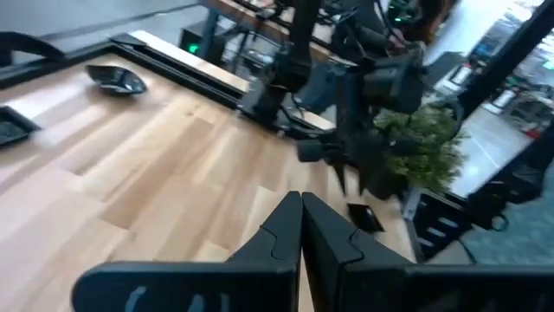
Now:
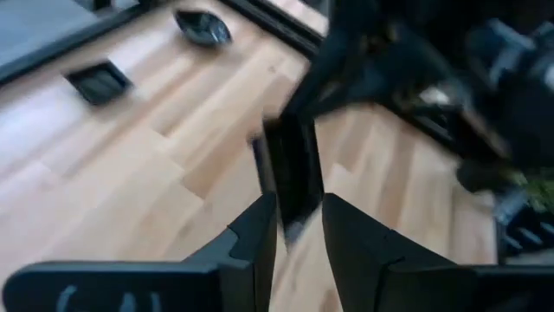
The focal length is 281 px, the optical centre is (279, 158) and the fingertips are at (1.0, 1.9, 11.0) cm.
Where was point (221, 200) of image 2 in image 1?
[146, 229]
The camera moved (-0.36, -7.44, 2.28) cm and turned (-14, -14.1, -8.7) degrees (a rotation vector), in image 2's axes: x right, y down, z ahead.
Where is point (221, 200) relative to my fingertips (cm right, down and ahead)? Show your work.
Same point in image 1: (146, 229)
Lens distortion: small
Without the rotation = (146, 229) rotated by (14, 14.1, 8.7) degrees = (222, 142)
Shift in y = 142 - 200 = -58 px
Pixels from centre = 142 - 158 = -16 px
Depth = (focal length · move down - pixels from centre · move ahead) / shift = (281 · (-7.44) - (-16) · 2.28) / (-58) = (-2090.64 - (-36.48)) / (-58) = -2054.16 / (-58) = 35.4 cm
Right of the camera = (x - centre x) · depth / focal length = (221 - 279) · 35.4 / 281 = -7.3 cm
Down from the camera = (y - centre y) · depth / focal length = (200 - 158) · 35.4 / 281 = 5.3 cm
From the fingertips = (right, down, depth) - fingertips = (-7.3, 5.3, 35.4) - (1.0, 1.9, 11.0) = (-8.3, 3.4, 24.4) cm
Between the fingers? no
